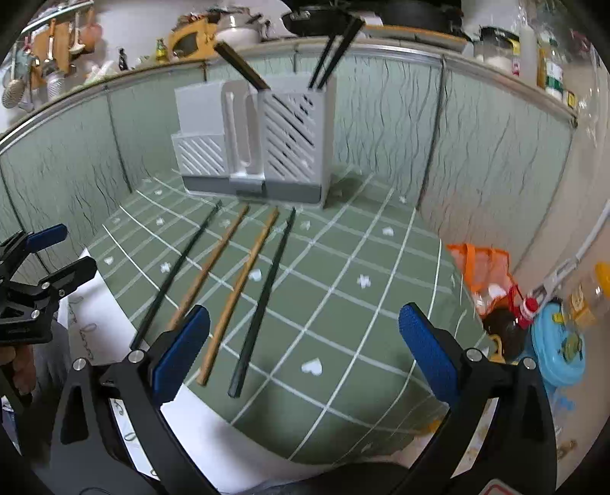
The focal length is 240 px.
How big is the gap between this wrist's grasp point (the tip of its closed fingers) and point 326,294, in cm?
8.9

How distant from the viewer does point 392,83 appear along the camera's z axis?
0.496m

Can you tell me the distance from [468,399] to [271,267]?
0.213 metres

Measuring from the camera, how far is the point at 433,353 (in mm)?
75

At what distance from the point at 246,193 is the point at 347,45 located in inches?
9.54

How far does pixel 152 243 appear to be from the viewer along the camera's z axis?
0.268 meters

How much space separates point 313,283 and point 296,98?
20.3 centimetres

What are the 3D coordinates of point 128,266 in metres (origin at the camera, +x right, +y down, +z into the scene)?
(-0.221, 0.030, 0.236)

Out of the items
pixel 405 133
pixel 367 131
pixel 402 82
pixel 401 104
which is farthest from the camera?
pixel 367 131

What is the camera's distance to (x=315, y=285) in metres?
0.224

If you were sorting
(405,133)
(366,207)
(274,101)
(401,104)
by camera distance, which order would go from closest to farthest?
(274,101)
(366,207)
(401,104)
(405,133)

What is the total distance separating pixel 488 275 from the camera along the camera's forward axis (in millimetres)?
505

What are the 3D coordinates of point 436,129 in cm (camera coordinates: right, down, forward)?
(35.9, -30.6, 50.1)

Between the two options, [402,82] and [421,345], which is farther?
[402,82]

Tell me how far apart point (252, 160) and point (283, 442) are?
313 millimetres

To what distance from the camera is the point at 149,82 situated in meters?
0.560

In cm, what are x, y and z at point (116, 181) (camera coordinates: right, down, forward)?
(-66.6, -22.1, 62.2)

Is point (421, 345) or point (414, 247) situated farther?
point (414, 247)

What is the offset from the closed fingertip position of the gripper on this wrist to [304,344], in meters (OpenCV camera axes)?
(0.000, 0.045, 0.047)

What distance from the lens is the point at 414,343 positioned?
0.301ft

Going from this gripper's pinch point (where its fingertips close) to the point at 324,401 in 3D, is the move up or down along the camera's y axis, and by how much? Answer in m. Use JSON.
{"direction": "down", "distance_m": 0.077}

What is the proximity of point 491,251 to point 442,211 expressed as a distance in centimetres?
20.0

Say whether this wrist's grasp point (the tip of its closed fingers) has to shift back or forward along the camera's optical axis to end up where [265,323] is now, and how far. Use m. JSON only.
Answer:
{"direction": "forward", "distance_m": 0.062}

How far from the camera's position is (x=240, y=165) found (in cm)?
31.1

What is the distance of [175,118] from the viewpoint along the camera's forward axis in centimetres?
74.2

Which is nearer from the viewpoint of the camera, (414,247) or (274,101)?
(274,101)

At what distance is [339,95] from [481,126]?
0.421 metres
